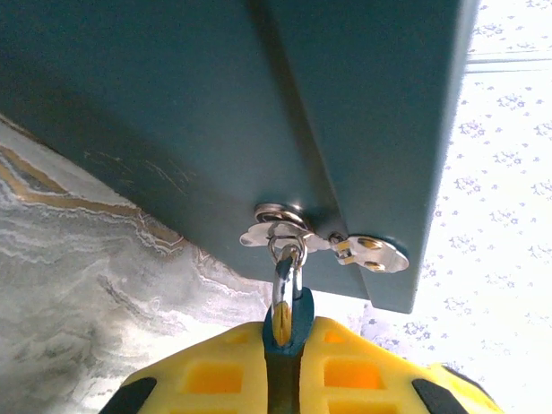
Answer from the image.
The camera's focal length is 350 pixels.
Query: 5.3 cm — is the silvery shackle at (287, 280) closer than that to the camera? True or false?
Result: false
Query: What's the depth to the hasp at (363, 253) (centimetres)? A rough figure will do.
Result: ~8 cm
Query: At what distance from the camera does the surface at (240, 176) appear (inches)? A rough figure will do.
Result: ~3 in
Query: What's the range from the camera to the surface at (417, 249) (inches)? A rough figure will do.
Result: ~3 in
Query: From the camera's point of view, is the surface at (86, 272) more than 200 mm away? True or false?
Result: false
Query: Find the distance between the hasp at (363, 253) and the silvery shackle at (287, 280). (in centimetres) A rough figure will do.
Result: ~2 cm
